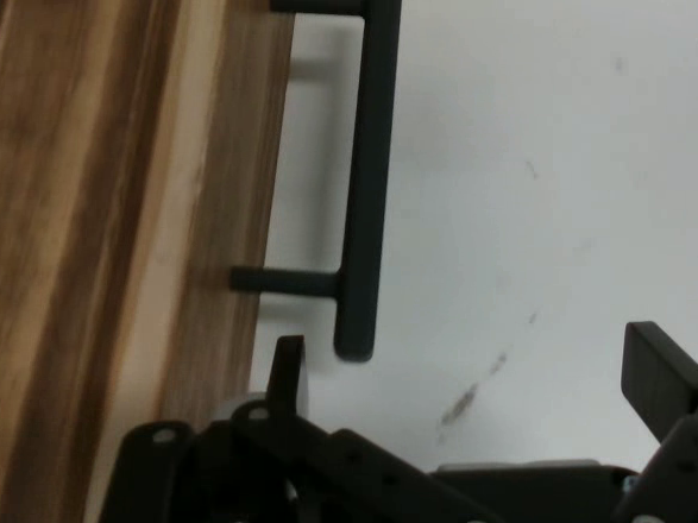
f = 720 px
<question>What is the depth value of point (654,4)?</question>
<answer>Approximately 35.5 cm</answer>
<question>How far from the camera would you say point (266,164) is?</question>
<answer>Approximately 31.1 cm</answer>
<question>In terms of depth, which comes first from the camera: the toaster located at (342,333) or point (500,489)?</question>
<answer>I can't see the toaster here.</answer>
